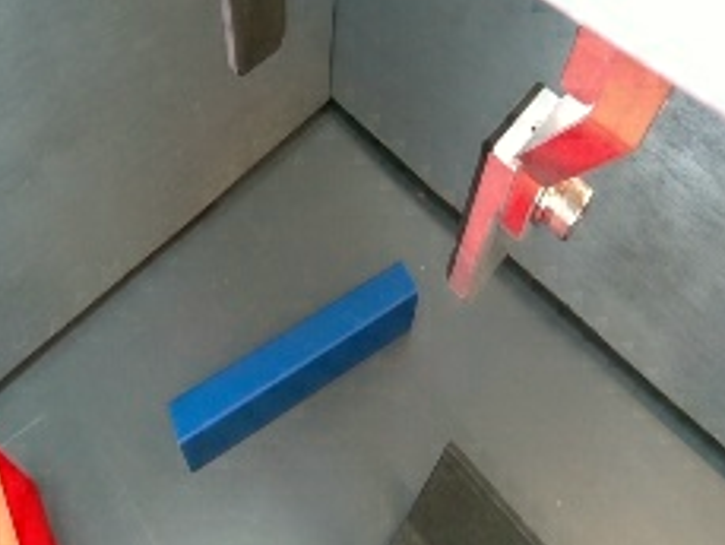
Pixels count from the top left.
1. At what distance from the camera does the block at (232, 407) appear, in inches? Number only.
10
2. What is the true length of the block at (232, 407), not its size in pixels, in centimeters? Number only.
15
